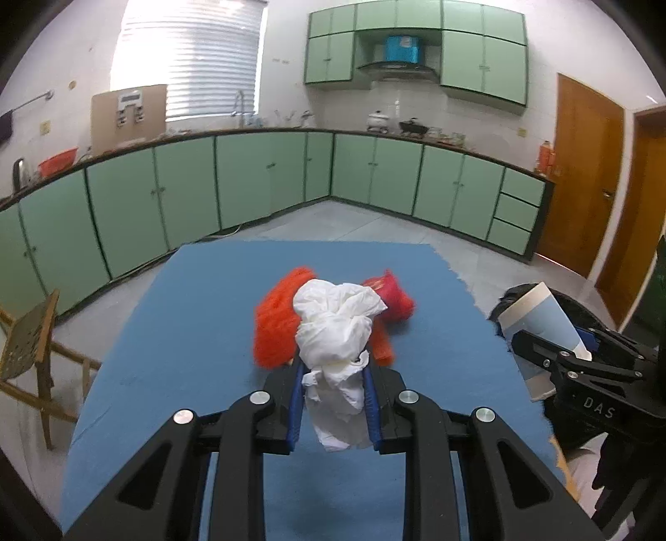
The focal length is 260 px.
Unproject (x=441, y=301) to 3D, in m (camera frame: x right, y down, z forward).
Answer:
(0.173, 0.028, 0.383)

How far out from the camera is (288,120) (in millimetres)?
2264

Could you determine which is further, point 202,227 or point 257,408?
point 202,227

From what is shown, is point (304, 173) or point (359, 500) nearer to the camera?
point (359, 500)

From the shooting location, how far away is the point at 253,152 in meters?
1.61

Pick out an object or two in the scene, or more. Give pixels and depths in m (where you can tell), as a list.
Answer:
- wooden chair (29, 353)
- crumpled white tissue (336, 332): 0.106 m
- blue table (182, 341): 0.278 m
- bin (582, 308)
- wooden door (582, 174)

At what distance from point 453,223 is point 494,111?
1279mm

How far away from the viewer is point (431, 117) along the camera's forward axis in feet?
6.76

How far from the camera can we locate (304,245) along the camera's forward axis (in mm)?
519

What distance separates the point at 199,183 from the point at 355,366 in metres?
1.67

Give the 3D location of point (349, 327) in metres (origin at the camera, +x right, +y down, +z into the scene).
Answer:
(0.007, 0.019, 0.111)

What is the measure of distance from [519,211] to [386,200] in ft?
4.03

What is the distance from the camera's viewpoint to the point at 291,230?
187.6 cm

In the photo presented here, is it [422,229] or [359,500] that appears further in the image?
[422,229]

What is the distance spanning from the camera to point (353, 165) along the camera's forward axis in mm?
2303

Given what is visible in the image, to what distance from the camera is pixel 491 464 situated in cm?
4.5

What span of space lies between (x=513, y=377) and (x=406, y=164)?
2.15m

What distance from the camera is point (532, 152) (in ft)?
5.33
